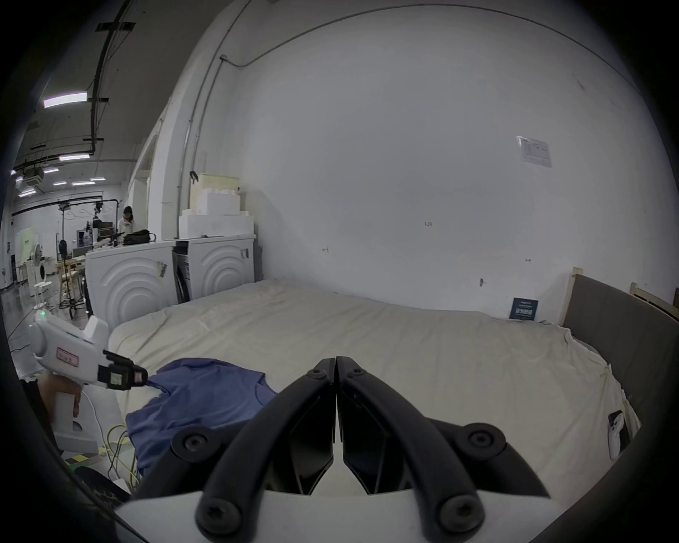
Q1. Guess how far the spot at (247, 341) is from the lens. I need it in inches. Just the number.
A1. 24.4

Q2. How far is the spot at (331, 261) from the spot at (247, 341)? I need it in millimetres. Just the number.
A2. 808

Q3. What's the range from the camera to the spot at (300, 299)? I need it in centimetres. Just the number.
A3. 106.0

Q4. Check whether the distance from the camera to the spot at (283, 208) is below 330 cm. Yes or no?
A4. Yes

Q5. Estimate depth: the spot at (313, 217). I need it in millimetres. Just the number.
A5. 1336

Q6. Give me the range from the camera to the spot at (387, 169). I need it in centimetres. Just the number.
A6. 105.5

